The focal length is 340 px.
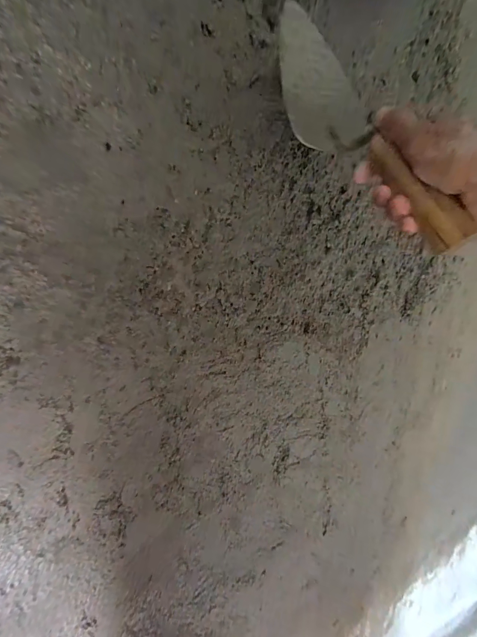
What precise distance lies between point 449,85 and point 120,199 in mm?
529

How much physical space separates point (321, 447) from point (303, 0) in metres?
0.61

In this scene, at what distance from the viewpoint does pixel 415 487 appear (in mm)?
879

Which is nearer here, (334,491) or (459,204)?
(459,204)

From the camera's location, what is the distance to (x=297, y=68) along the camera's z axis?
0.37m

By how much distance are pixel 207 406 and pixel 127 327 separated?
0.16 meters

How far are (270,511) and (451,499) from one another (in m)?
0.77

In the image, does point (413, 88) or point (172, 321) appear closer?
point (172, 321)

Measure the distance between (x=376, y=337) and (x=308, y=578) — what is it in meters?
0.55

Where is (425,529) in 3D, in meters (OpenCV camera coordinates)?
(0.551, 0.627, 1.000)

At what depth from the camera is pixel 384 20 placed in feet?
1.44

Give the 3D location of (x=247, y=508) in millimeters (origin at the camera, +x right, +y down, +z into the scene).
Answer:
(14, 314, 544)

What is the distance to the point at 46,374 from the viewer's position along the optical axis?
328 mm

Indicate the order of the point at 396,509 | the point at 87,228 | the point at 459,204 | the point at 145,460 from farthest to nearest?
the point at 396,509 → the point at 145,460 → the point at 87,228 → the point at 459,204

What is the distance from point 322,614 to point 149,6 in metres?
1.13

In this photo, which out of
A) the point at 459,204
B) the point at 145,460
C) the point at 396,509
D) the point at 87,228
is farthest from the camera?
the point at 396,509

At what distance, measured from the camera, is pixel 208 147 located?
1.195 feet

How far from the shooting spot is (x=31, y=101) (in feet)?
0.90

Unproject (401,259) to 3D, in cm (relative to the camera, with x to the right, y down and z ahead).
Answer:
(26.7, -9.5, 58.2)

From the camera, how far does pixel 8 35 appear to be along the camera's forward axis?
258 millimetres

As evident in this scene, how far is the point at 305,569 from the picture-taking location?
27.40 inches

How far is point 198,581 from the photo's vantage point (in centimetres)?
52.5
